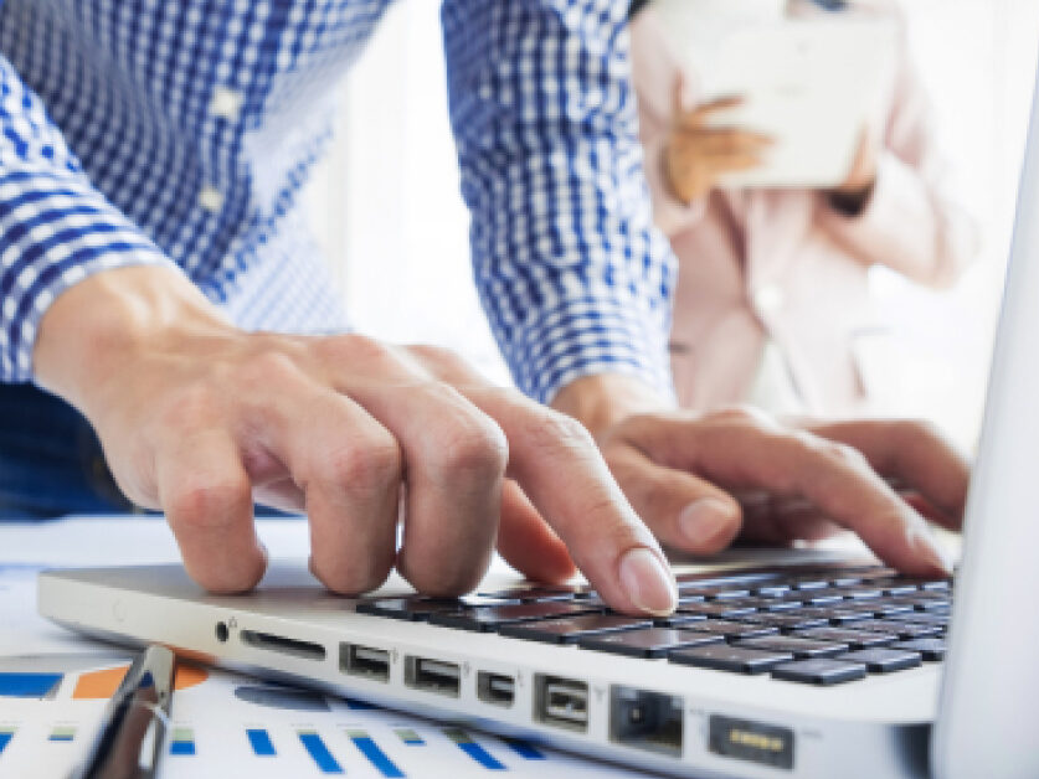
Query: How long is the black keyboard key near (x=509, y=614) please? I need it in cm. No need to be exact.
Result: 5 centimetres
Query: What distance is there between the black keyboard key near (x=509, y=614) and the laptop keyboard near (x=728, y=620)? I need it in cm. No need to be exact.
Result: 6 centimetres
